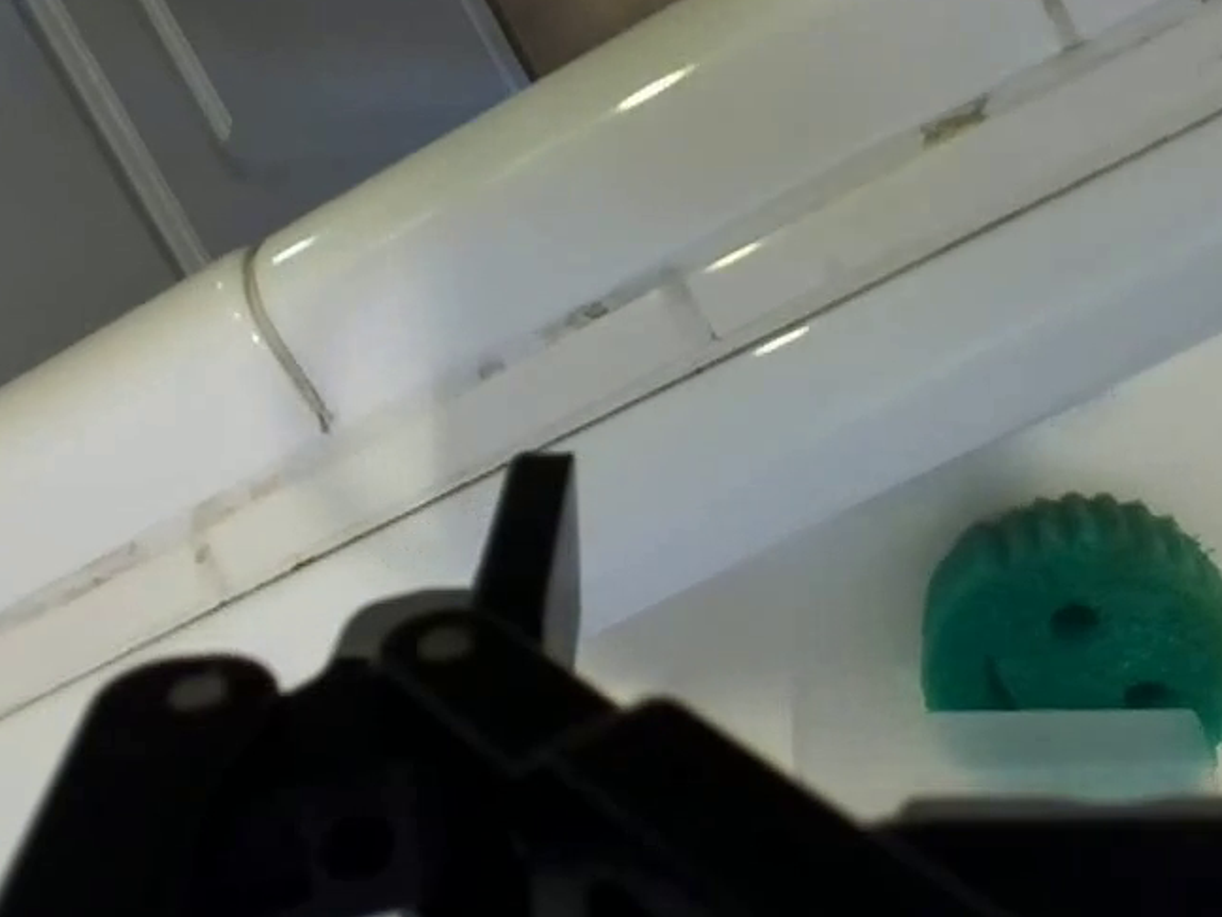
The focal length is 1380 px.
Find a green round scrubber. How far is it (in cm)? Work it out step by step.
Position in the image: (1077, 604)
Edges: (1080, 707), (1108, 494)
Apparent span = √((1108 − 1080)² + (707 − 494)²) = 215 px
Real span ≈ 6.5 cm
Distance from the camera = focal length × real span ÷ apparent span = 1380 × 6.5 ÷ 215 = 41.7 cm
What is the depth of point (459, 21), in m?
1.00
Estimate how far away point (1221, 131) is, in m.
0.23
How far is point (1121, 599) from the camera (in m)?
0.41
